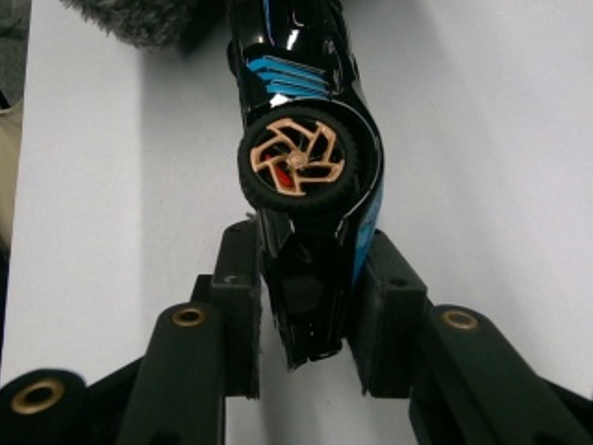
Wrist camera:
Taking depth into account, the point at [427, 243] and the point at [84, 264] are 115 mm apart.
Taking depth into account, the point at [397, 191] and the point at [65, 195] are 119 mm apart.
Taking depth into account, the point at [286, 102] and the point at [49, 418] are 56 mm apart.
